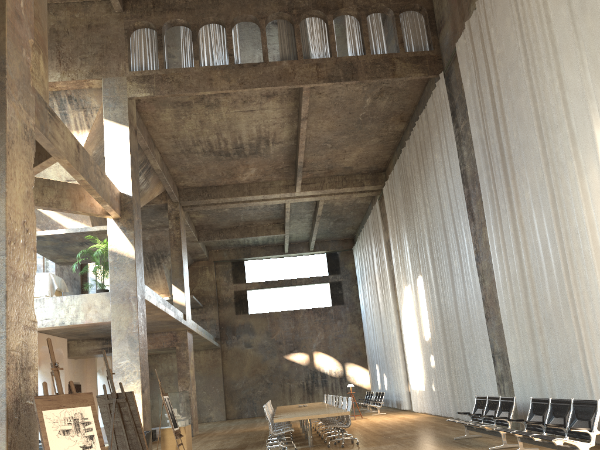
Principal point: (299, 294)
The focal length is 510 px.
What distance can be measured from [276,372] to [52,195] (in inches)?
735

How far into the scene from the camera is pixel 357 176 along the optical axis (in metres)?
20.3

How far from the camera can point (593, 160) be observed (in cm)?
731

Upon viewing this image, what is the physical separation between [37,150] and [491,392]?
10.5 m

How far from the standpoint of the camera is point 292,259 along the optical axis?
58.6m

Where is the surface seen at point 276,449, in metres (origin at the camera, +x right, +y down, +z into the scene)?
(-0.55, 3.59, 11.92)

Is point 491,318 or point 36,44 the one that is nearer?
point 36,44

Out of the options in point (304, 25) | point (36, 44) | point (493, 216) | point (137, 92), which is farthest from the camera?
point (304, 25)

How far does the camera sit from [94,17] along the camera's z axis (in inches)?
514

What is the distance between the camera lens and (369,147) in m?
18.1

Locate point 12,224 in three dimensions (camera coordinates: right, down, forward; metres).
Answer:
(-2.86, -0.70, 5.12)

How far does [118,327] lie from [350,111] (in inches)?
365

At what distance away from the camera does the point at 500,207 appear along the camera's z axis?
1027 cm

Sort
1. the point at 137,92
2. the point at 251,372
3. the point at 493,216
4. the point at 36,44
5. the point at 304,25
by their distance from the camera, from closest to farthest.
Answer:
the point at 36,44 < the point at 493,216 < the point at 137,92 < the point at 304,25 < the point at 251,372

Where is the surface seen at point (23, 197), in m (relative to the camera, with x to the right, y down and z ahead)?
(-2.91, -1.03, 5.42)

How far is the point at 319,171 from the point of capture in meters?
19.7

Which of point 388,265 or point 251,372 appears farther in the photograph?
point 251,372

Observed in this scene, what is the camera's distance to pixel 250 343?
28447 mm

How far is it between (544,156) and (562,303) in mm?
2449

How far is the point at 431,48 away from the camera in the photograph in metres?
13.4

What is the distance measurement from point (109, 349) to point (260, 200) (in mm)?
8138

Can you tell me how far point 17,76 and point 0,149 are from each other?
0.97 m

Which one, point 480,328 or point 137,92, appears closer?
point 480,328
